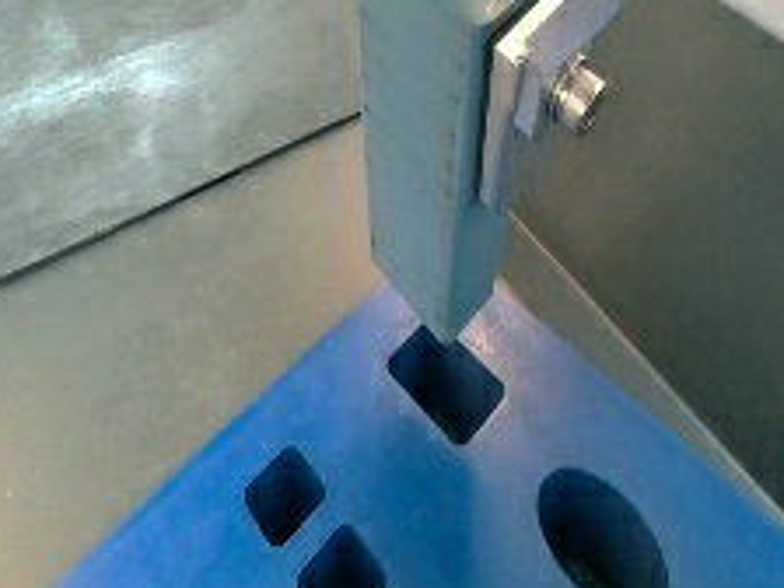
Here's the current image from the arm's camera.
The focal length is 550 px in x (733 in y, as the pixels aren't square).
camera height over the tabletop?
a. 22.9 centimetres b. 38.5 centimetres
a. 22.9 centimetres
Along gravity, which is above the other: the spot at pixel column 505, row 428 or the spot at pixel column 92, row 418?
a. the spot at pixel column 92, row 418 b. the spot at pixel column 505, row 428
b. the spot at pixel column 505, row 428
